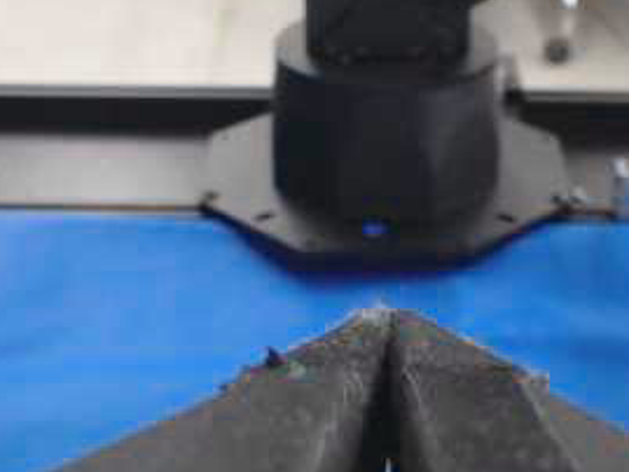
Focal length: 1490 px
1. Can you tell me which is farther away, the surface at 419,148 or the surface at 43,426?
surface at 419,148
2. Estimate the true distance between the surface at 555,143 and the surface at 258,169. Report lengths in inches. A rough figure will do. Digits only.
6
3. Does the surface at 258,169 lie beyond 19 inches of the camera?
Yes.
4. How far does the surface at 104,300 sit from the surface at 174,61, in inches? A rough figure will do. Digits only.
93
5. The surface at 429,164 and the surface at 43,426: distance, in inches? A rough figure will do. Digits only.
21
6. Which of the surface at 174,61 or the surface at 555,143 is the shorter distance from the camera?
surface at 555,143
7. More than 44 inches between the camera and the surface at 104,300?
No.
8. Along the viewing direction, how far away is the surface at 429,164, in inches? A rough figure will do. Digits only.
27
